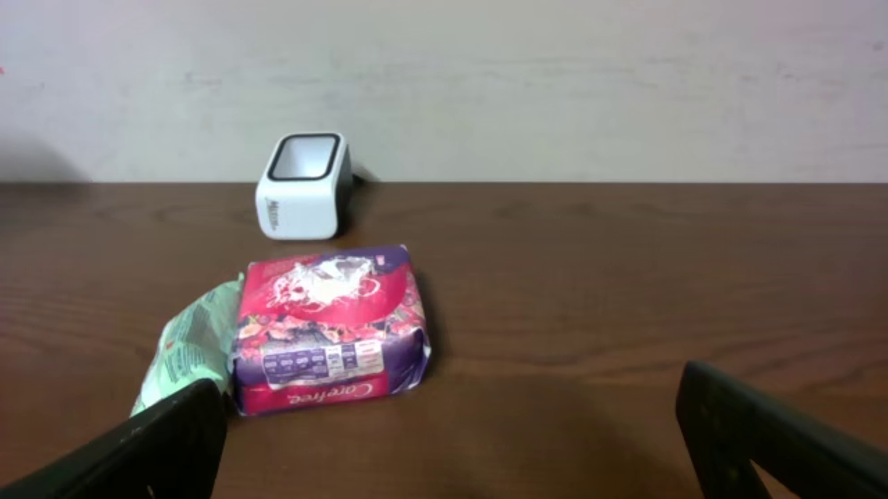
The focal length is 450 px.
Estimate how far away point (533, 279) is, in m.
0.415
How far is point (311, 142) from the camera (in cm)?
51.6
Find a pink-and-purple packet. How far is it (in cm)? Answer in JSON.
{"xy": [330, 341], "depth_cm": 28.1}
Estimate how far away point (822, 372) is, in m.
0.306
